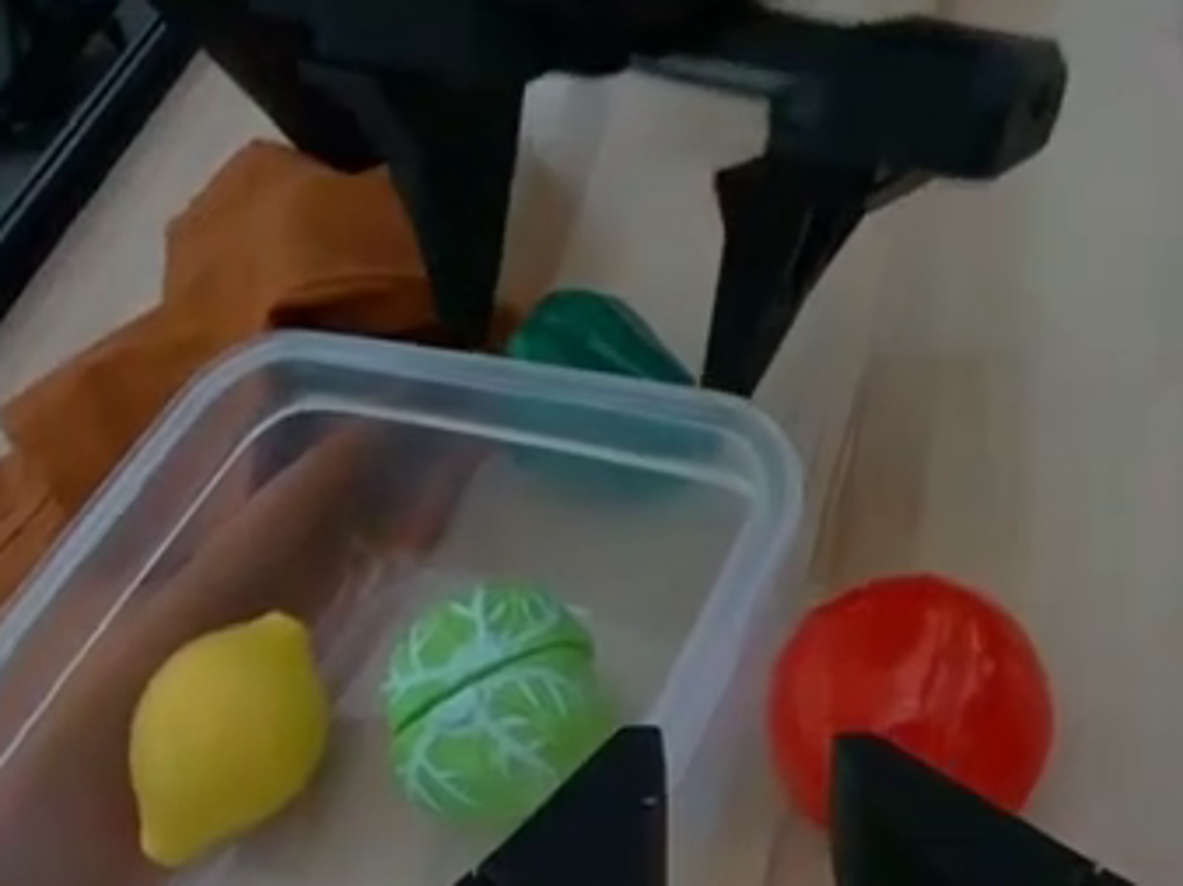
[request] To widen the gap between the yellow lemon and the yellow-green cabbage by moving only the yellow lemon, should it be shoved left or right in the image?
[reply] Left.
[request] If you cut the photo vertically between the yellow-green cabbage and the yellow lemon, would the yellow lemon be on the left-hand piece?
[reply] Yes.
